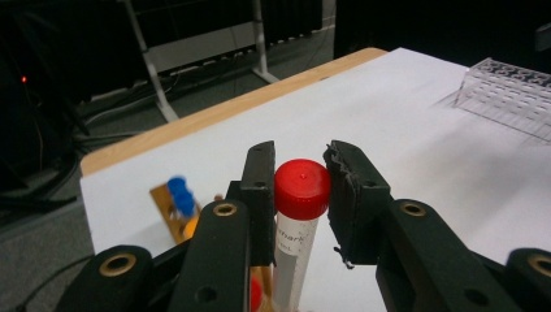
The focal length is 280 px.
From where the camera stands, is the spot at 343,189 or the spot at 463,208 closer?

The spot at 343,189.

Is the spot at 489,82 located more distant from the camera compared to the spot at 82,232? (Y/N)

N.

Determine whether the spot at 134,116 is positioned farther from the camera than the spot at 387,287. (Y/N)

Y.

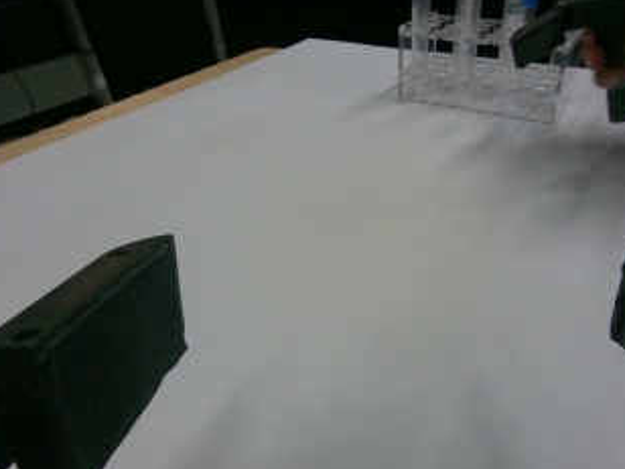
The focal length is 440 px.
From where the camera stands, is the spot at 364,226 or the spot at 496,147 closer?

The spot at 364,226.

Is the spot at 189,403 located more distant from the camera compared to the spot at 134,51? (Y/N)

N.

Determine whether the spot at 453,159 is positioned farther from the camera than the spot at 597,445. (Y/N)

Y.

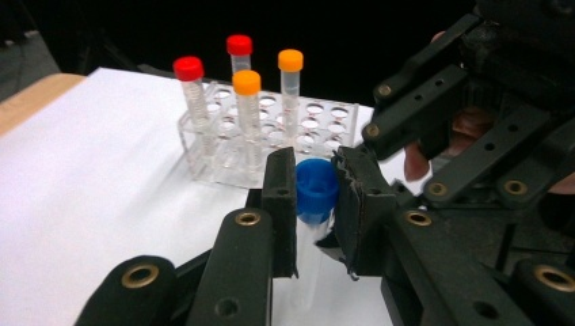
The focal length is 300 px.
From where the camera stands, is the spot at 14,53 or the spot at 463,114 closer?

The spot at 463,114.

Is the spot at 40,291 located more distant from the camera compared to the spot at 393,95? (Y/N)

Y.

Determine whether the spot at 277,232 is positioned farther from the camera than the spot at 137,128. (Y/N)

N.

